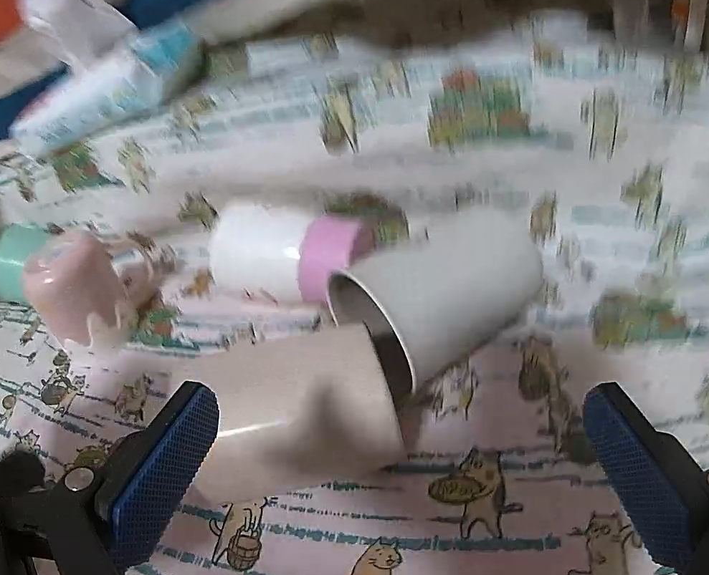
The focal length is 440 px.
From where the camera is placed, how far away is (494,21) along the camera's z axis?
13.28 inches

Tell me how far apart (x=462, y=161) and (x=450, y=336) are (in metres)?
0.157

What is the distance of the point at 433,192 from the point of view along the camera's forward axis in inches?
13.50

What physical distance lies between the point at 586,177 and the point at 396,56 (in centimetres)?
18.6

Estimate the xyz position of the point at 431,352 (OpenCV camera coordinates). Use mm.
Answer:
(38, 33, 220)

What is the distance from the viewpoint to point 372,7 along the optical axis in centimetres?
39.3

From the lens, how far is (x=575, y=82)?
0.872ft

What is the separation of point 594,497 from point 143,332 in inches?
14.17

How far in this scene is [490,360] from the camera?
265 millimetres

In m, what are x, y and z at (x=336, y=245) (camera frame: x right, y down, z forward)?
(-0.012, -0.028, 0.292)

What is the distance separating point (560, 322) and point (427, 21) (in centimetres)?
29.9

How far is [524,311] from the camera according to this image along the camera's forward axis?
28.9 centimetres

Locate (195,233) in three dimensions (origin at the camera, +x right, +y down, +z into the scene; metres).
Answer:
(-0.158, -0.051, 0.415)

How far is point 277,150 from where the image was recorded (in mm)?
334

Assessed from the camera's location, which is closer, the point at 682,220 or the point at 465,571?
the point at 465,571

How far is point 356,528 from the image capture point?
0.198 m

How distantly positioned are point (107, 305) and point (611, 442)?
36.1 cm

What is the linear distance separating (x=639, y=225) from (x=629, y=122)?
0.313 ft

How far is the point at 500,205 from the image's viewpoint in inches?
13.54

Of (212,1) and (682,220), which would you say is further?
(212,1)

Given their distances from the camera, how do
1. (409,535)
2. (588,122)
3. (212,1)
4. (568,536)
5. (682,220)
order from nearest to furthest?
(568,536) < (409,535) < (588,122) < (682,220) < (212,1)

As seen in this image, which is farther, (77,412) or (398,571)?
(77,412)

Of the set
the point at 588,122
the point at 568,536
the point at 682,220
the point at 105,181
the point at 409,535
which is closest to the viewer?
the point at 568,536
